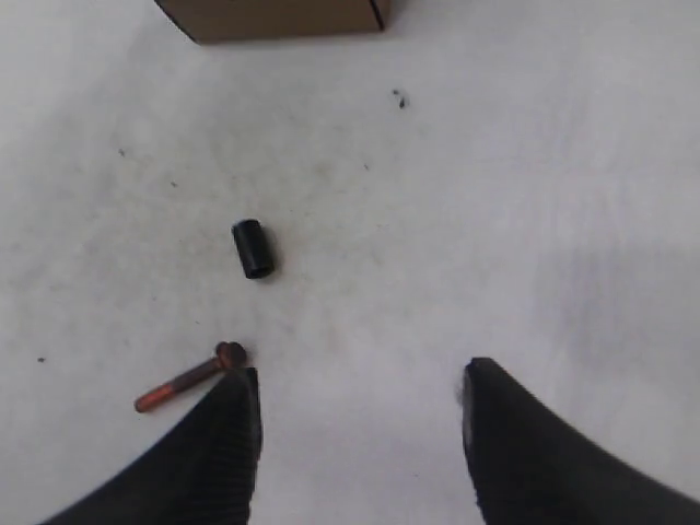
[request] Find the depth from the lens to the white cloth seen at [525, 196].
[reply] 251 mm
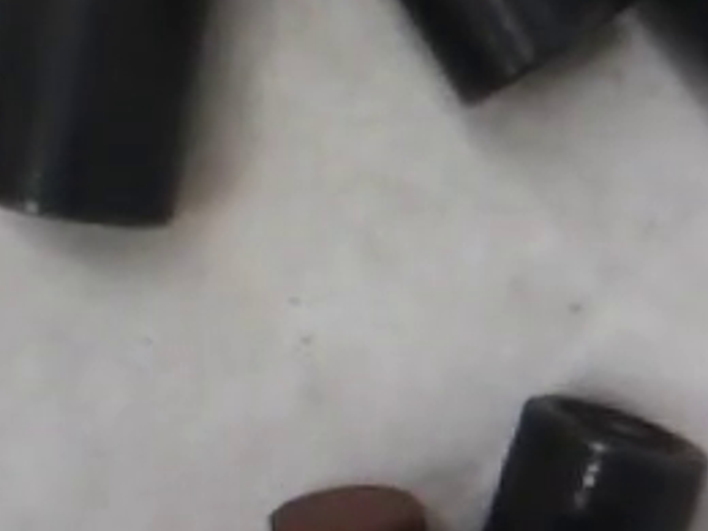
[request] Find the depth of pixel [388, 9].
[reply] 117 mm
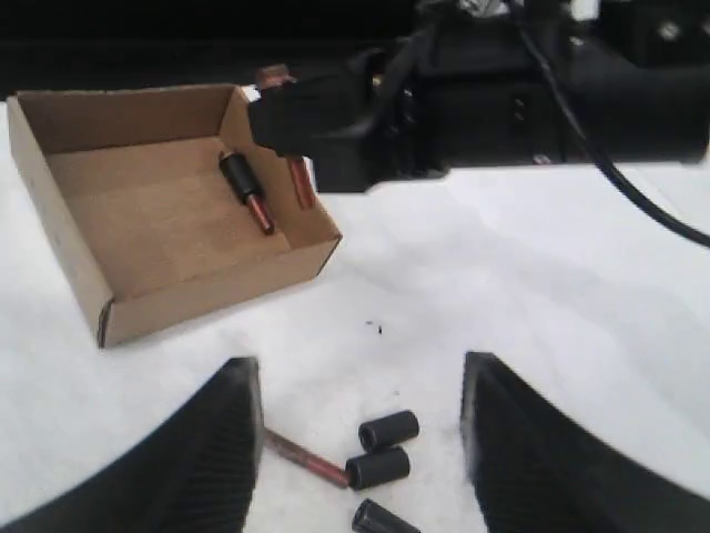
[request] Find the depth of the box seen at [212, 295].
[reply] 315 mm
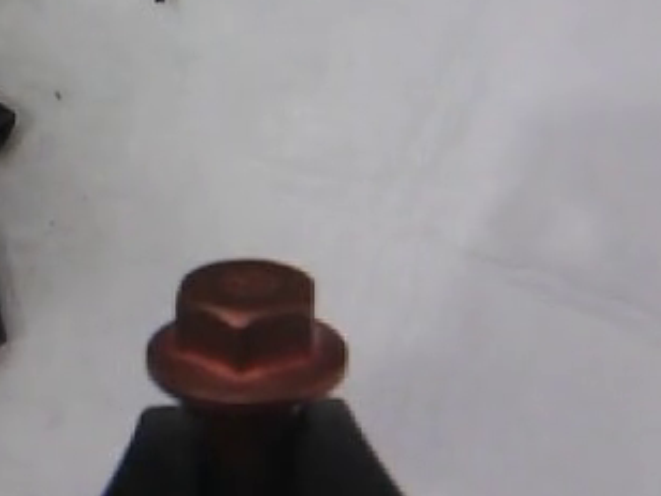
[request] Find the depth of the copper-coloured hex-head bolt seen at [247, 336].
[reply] 94 mm
